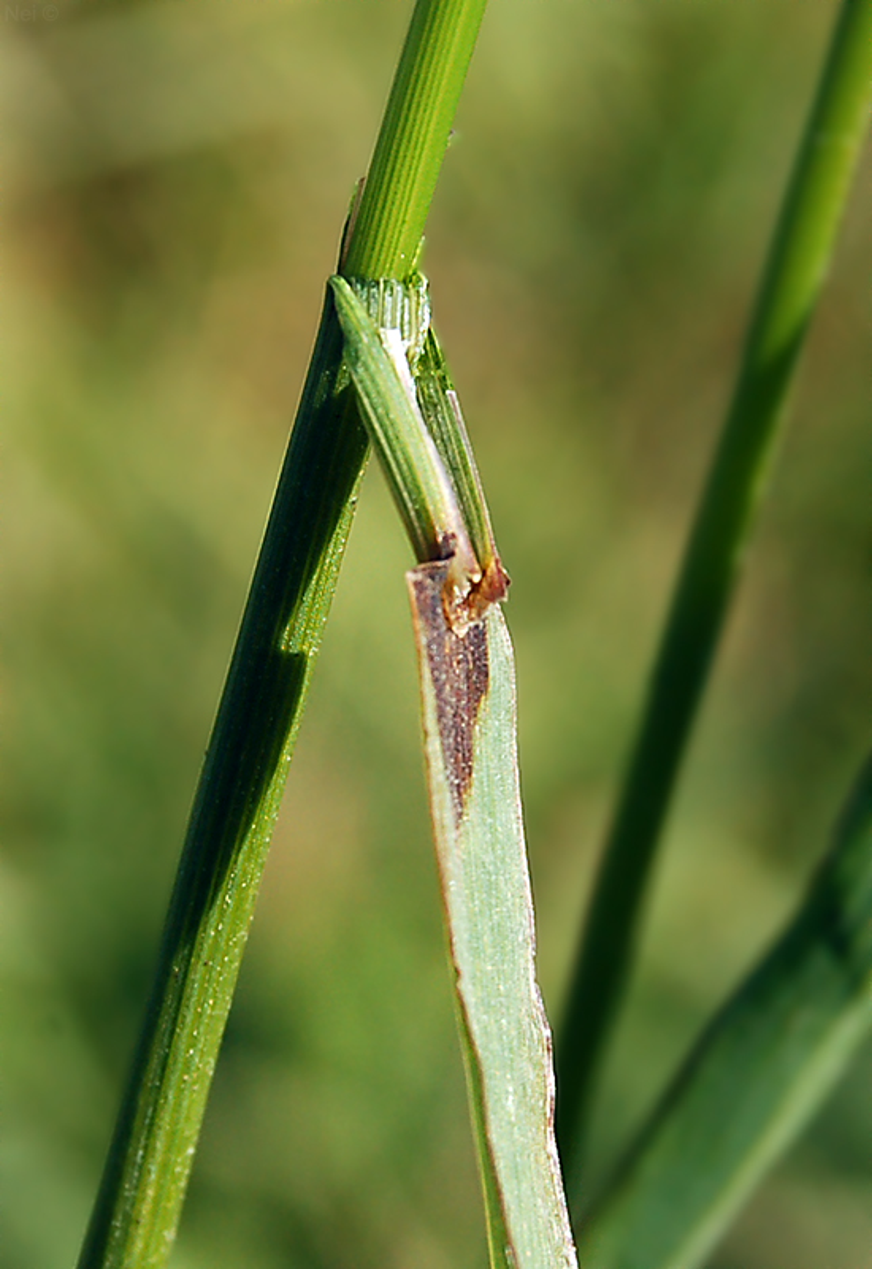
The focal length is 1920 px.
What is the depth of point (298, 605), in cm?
6.7
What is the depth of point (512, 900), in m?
0.063
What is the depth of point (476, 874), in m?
0.062
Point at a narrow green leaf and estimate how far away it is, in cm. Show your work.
Pixel: (466, 785)
Edge pixels: (395, 294), (538, 1261)
Size in pixels = √((538 - 395)² + (1261 - 294)²) = 978 px
Real size ≈ 3.2 cm
Depth = focal length · real size / size in pixels = 1920 · 3.2 / 978 = 6.3 cm
